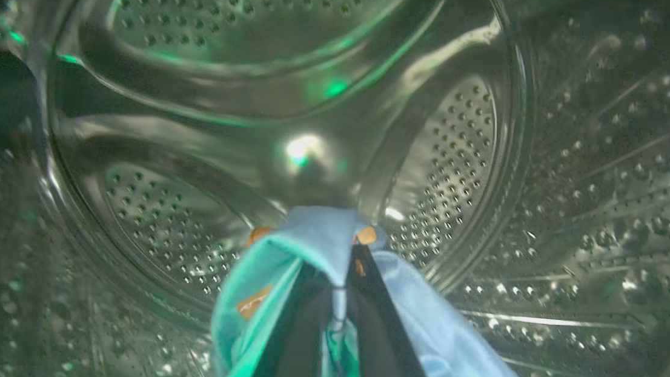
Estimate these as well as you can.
- depth to the surface at <440, 17>: 29.3 cm
- the surface at <655, 252> observed depth: 21.8 cm
- camera range gap the surface at <510, 253> over the surface at <582, 185>: 6.8 cm
- foreground pick, the surface at <414, 211> vs the surface at <338, 62>: the surface at <338, 62>
- sensor-to-surface at <20, 168> distance: 25.4 cm
- dist the surface at <582, 185> to the surface at <510, 253>: 11.3 cm
